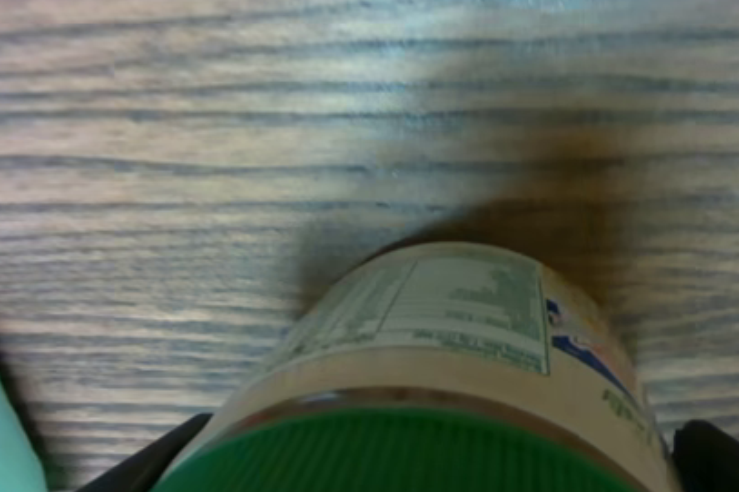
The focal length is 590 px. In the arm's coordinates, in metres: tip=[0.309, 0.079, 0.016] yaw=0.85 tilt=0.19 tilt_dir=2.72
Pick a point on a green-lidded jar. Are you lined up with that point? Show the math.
Green-lidded jar: pixel (436, 432)
Going straight down, the gripper lands at: (464, 377)
Error right in the image ~ 0.000 m
Error up in the image ~ 0.023 m (measured in the arm's xy plane; from this camera angle, the point appears below the landing spot)
Image right, in the arm's axes = (cos(yaw), sin(yaw)) = (cos(0.85), sin(0.85)) = (0.660, 0.751)
Image up, in the arm's axes = (-sin(yaw), cos(yaw)) = (-0.751, 0.660)
Move = error right * image right + error up * image up = 0.000 * (0.660, 0.751) + 0.023 * (-0.751, 0.660) = (-0.017, 0.015) m
Target = tip + move = (0.309, 0.079) + (-0.017, 0.015) = (0.292, 0.094) m
Length of the move = sqrt((-0.017)**2 + 0.015**2) = 0.023 m
Lined up (within 0.02 m)? 0.023 >= 0.02, so no
